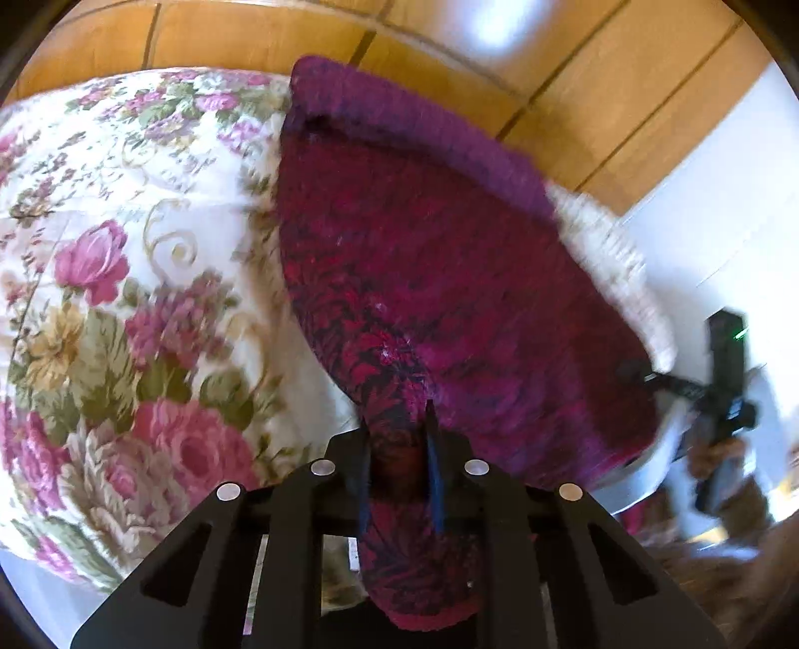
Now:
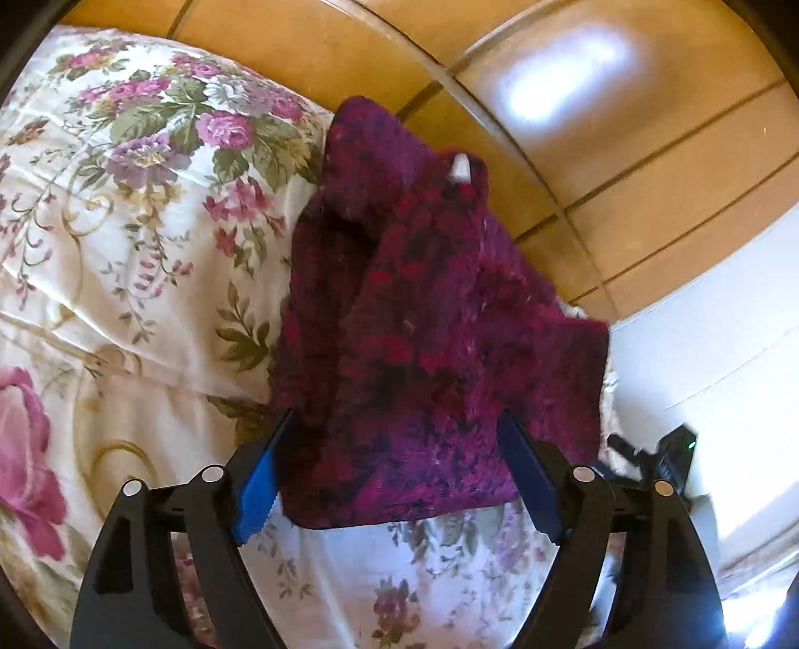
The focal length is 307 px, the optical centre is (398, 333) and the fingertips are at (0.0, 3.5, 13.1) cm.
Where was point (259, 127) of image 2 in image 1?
[241, 94]
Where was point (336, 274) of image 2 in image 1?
[313, 150]
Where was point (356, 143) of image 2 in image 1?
[310, 79]
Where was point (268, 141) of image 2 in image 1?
[250, 99]
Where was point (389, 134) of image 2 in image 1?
[333, 69]
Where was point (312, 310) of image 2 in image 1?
[298, 166]
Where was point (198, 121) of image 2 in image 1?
[197, 102]
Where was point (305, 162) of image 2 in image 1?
[280, 105]
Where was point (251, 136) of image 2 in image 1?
[238, 100]
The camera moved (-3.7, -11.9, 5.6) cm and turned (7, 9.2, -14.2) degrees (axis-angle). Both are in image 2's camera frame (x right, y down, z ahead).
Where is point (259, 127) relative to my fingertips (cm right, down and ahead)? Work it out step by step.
Match in image 1: (241, 94)
Lens distortion: too large to triangulate
Estimated depth ≈ 19.4 cm
Right of the camera ≈ -11.6 cm
Down from the camera ≈ -17.2 cm
Offset = (right, down, depth) - fingertips = (-11.6, -17.2, 19.4) - (0.0, 3.5, 13.1) = (-11.6, -20.7, 6.3) cm
Would closing now pinch that exact spot? no
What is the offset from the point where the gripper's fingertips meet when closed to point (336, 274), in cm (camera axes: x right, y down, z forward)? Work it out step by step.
Match in image 1: (313, 150)
Lens distortion: too large to triangulate
Estimated depth ≈ 17.0 cm
Right of the camera = (x - centre x) × depth / focal length = (336 - 398) × 17.0 / 307 = -3.4 cm
Down from the camera = (y - centre y) × depth / focal length = (274 - 333) × 17.0 / 307 = -3.3 cm
Offset = (right, down, depth) - fingertips = (-3.4, -3.3, 17.0) - (0.0, 3.5, 13.1) = (-3.4, -6.8, 3.9) cm
Would closing now pinch that exact spot? no
